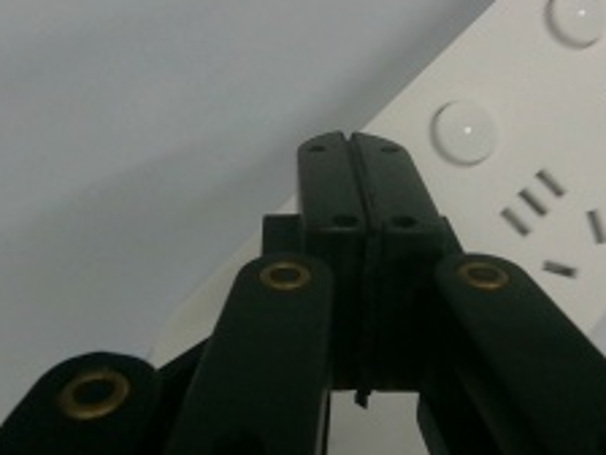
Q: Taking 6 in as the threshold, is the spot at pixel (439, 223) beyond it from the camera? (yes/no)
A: No
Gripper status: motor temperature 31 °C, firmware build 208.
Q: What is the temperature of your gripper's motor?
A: 31 °C
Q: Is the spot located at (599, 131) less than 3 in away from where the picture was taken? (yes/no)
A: No
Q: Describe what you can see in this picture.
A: Your dark gripper with brass-coloured rings at its joints is in front of a white object that has round raised discs and small dark slots, against a plain pale grey-blue background.
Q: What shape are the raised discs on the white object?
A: They are round.
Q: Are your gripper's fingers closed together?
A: Yes, they are.
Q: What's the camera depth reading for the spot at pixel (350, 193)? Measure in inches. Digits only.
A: 3.7
